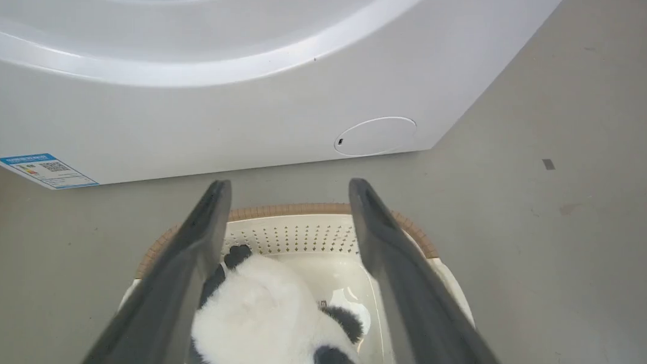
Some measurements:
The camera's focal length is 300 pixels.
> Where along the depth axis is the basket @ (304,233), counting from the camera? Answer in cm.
35.9cm
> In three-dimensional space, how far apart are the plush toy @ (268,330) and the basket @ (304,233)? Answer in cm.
11.1cm
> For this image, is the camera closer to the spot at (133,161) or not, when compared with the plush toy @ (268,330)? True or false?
false
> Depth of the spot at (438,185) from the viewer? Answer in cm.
50.9cm
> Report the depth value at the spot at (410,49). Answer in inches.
10.8in
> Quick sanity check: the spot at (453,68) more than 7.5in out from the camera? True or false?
true
